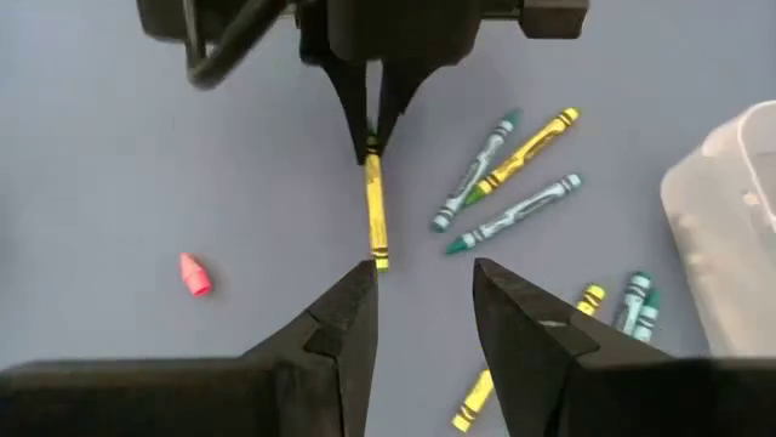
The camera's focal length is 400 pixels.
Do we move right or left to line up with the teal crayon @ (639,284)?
Right.
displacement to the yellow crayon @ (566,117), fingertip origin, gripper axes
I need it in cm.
9.7 centimeters right / 2.8 centimeters up / 14.8 centimeters forward.
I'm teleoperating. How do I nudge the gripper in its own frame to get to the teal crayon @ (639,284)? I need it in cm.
12.7 centimeters right / 5.4 centimeters down / 9.2 centimeters forward.
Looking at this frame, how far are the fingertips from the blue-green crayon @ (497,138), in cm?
15.5 centimeters.
